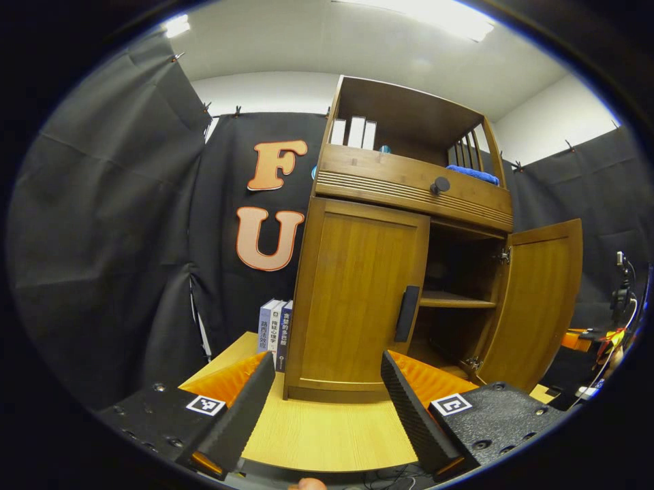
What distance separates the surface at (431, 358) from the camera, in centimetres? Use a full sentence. The distance from the camera to the surface at (431, 358) is 65.2 centimetres.
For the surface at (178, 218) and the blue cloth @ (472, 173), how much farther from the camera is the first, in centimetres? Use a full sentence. Behind the blue cloth @ (472, 173), at a greater camera distance, sits the surface at (178, 218), by 31.1 centimetres.
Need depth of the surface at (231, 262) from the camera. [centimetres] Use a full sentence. From where the picture was taken, the surface at (231, 262) is about 101.2 centimetres away.
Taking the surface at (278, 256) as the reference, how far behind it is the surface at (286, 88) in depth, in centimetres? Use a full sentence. The surface at (286, 88) sits deeper in the scene than the surface at (278, 256), by 30.6 centimetres.
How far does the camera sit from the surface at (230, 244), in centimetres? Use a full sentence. The surface at (230, 244) appears at a camera distance of 100.8 centimetres.
